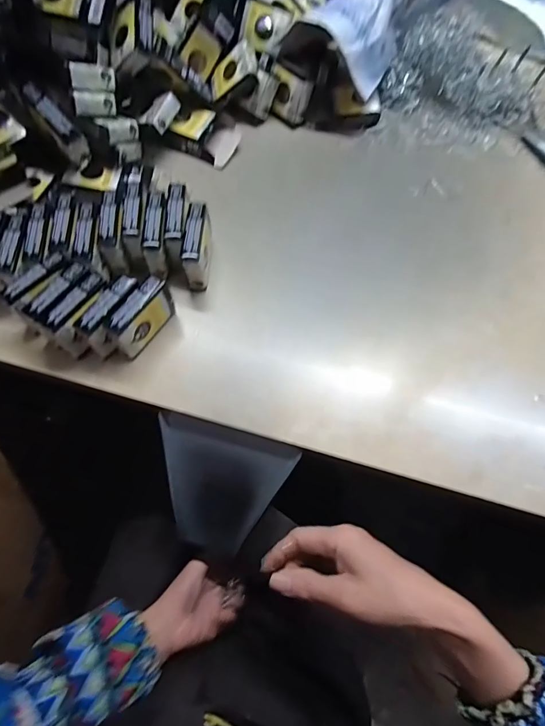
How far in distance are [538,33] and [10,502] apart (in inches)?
39.50

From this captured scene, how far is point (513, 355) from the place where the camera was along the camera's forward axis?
0.442 metres

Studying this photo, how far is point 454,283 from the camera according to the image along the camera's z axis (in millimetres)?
486

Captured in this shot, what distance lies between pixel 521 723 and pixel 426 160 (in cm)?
57.8

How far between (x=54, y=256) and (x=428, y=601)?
17.26 inches

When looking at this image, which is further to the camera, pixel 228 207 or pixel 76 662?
pixel 228 207

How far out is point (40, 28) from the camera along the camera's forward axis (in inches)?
17.54

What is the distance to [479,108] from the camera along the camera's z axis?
568 mm

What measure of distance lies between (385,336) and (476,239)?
18.2 cm

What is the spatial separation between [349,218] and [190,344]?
0.258m

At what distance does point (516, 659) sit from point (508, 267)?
0.400 m

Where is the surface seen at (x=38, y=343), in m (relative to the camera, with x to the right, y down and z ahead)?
(-0.247, -0.020, 0.426)

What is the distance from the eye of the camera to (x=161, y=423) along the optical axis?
410mm

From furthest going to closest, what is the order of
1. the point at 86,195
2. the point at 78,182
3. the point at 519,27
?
the point at 519,27 > the point at 78,182 > the point at 86,195

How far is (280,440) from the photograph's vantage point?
39.4cm

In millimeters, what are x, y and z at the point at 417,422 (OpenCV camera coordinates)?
(143, 60, 404)

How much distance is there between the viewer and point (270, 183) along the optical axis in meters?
0.525

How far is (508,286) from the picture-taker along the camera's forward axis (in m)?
0.479

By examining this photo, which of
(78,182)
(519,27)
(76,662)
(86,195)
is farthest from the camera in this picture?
(519,27)

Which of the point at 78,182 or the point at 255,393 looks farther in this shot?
the point at 78,182

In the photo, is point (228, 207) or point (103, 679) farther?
point (228, 207)

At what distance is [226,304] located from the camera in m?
0.458

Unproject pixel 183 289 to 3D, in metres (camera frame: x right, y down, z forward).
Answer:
(-0.101, -0.082, 0.463)
